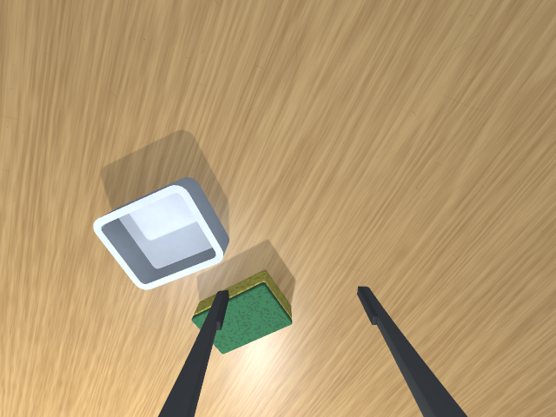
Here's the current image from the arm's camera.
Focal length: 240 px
<question>So how far away from us is the spot at pixel column 178, row 117 in this picture (cm)? Format: JSON</question>
<answer>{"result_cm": 23.8}</answer>
<question>From this vantage point, how far off is the sponge seen at column 248, row 312 (cm)? Format: JSON</question>
<answer>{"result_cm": 28.4}</answer>
<question>If I drew a straight line from the spot at pixel column 146, row 29 to the tray seen at column 164, row 234, how long would it be (cm)? Format: JSON</question>
<answer>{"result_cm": 20.0}</answer>
<question>Relative to the camera, is the spot at pixel column 207, row 197 farther off than the spot at pixel column 433, row 363? Format: JSON</question>
<answer>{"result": false}</answer>
<question>Who's farther from the camera here, the spot at pixel column 23, row 367 or the spot at pixel column 273, row 205? Format: JSON</question>
<answer>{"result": "spot at pixel column 23, row 367"}</answer>
